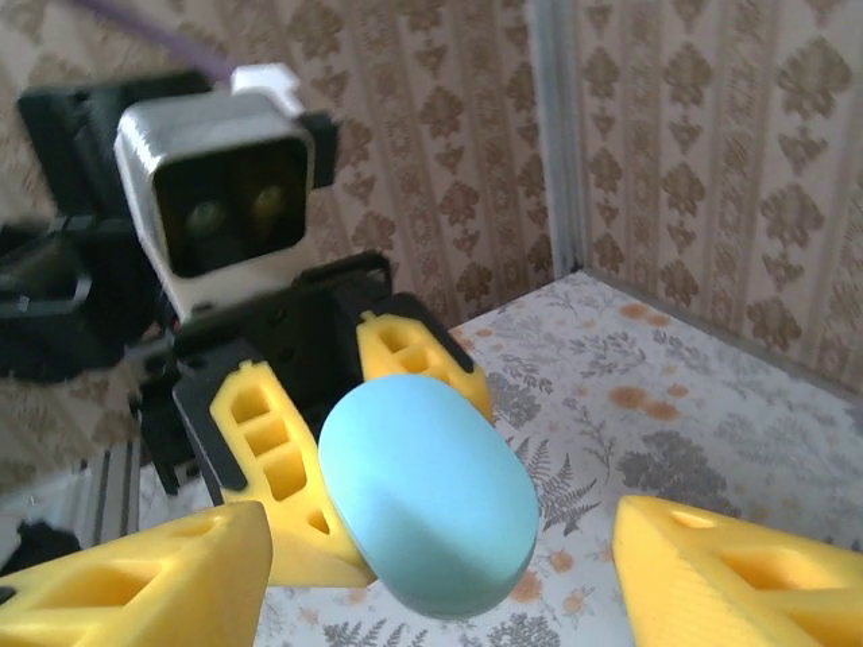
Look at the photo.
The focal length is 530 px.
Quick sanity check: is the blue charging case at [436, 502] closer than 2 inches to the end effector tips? Yes.
